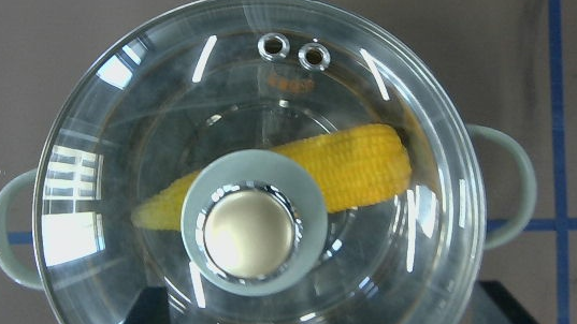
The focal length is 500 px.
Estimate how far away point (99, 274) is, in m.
0.29
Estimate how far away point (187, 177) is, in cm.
32.1
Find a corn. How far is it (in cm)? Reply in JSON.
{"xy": [359, 166], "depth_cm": 30.3}
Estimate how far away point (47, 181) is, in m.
0.27
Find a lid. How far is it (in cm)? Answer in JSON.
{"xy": [259, 156], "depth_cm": 23.0}
